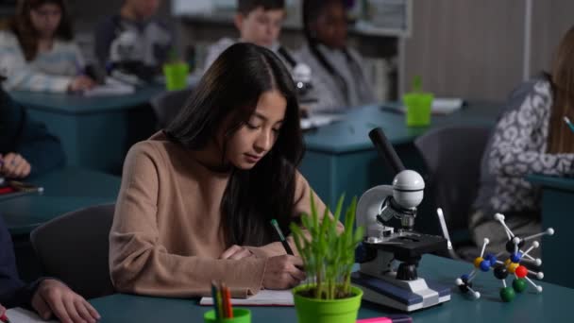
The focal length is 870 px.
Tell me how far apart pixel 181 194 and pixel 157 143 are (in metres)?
0.12

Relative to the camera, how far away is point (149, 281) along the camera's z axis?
1628 millimetres

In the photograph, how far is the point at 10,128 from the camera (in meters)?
2.79

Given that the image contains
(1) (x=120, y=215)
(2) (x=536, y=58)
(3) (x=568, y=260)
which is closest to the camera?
(1) (x=120, y=215)

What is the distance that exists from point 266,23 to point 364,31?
1735 millimetres

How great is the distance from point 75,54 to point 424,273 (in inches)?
149

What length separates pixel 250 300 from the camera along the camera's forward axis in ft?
5.16

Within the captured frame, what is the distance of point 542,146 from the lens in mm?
2775

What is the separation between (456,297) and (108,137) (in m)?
2.98

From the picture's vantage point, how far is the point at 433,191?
301 centimetres

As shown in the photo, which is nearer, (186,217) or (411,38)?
(186,217)

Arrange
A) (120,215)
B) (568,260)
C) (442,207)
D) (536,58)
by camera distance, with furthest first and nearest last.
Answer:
(536,58) > (442,207) > (568,260) > (120,215)

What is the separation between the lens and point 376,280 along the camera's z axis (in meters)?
1.56

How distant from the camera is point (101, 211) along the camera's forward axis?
1.97 metres

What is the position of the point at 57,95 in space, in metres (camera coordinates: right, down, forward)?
(-1.19, -0.34, 4.49)

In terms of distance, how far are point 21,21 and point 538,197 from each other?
10.3 feet

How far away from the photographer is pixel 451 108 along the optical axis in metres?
3.95

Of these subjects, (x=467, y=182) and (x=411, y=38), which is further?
(x=411, y=38)

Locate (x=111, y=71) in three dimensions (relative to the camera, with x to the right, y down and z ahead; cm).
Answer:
(-97, -50, 480)

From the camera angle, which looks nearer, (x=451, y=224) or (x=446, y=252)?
(x=446, y=252)

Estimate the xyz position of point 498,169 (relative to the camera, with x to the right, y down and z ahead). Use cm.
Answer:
(67, 3, 276)

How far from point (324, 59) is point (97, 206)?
272 cm

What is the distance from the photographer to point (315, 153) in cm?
322
